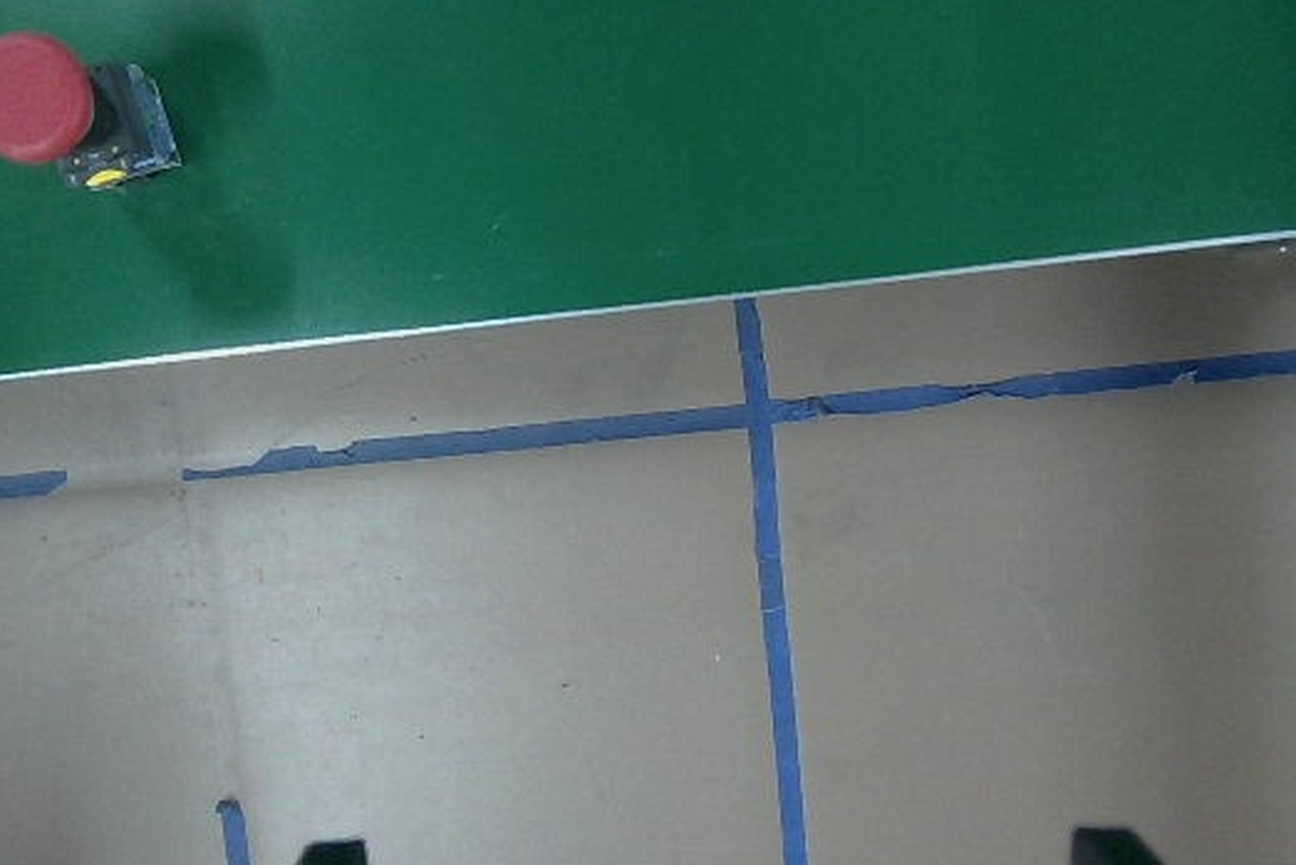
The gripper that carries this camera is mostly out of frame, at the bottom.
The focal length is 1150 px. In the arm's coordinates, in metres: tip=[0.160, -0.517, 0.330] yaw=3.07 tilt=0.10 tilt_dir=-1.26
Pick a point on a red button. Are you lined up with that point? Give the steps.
Red button: pixel (30, 90)
Spot straight below the gripper: (689, 565)
Offset right in the image ≈ -0.204 m
Offset up in the image ≈ 0.171 m
Image right, in the arm's axes = (cos(yaw), sin(yaw)) = (cos(3.07), sin(3.07)) = (-0.997, 0.072)
Image up, in the arm's axes = (-sin(yaw), cos(yaw)) = (-0.072, -0.997)
Move = offset right · image right + offset up · image up = -0.204 · (-0.997, 0.072) + 0.171 · (-0.072, -0.997) = (0.191, -0.185) m
Goal = tip + move = (0.160, -0.517) + (0.191, -0.185) = (0.351, -0.702) m
Distance to move = √(0.191² + (-0.185)²) = 0.266 m
Lined up (within 0.02 m)? 0.266 ≥ 0.02, so no
